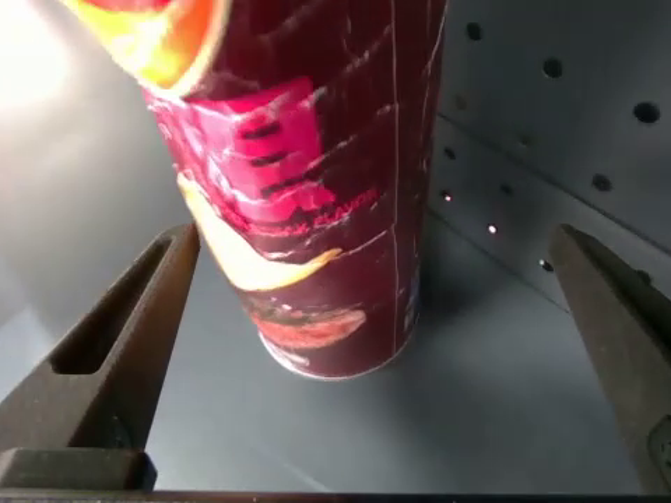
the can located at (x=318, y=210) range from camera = 9.1 cm
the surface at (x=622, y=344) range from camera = 8.9 cm
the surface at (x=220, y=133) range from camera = 7.4 cm
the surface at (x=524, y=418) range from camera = 16.5 cm
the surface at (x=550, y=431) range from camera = 16.2 cm
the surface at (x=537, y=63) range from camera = 11.4 cm
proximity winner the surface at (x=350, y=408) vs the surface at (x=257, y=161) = the surface at (x=257, y=161)
